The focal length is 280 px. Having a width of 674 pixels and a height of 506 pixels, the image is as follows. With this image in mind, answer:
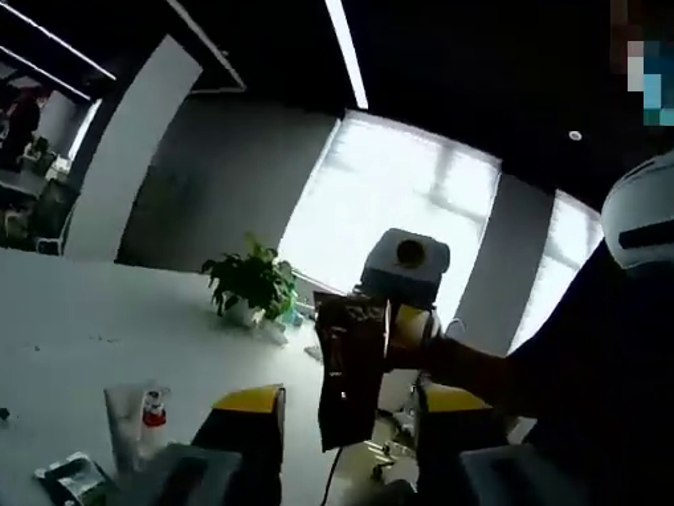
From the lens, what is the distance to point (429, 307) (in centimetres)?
26.8

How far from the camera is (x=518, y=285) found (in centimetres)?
222.6

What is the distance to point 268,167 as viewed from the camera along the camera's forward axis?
2.866 meters

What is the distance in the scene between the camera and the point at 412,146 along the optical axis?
2.636 meters

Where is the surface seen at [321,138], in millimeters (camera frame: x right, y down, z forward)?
(-179, -1217, 2805)

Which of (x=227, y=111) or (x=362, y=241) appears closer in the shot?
(x=362, y=241)

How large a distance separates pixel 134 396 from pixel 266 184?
2.803m

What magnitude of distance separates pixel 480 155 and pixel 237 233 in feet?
8.671

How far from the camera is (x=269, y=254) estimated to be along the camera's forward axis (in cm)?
119.8

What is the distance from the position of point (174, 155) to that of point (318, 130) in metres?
2.031

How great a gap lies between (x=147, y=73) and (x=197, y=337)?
9.031 ft

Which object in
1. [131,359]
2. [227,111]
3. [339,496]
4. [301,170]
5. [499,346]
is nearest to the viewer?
[131,359]

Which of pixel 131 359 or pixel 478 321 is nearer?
pixel 131 359

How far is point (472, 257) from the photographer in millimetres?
2391

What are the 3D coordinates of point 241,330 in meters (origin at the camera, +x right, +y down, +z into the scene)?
(-0.388, 0.310, 1.057)

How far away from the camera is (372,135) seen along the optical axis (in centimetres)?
274.1

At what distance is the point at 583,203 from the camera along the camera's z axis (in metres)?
2.159

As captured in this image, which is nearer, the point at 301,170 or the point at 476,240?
the point at 476,240

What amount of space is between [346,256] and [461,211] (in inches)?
46.88

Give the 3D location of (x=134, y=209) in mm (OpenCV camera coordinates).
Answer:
(-2877, -624, 3172)

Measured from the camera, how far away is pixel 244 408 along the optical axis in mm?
85

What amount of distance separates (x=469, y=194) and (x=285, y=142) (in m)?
1.999

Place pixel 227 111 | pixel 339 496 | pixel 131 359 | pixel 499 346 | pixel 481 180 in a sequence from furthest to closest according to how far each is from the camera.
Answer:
pixel 227 111
pixel 481 180
pixel 499 346
pixel 339 496
pixel 131 359
